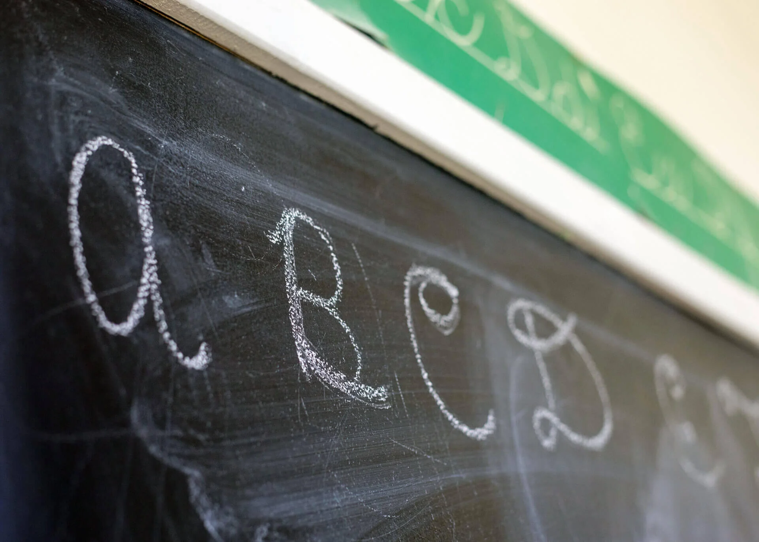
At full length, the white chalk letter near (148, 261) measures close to 115 mm.
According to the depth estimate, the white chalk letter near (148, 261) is 438 mm from the camera.
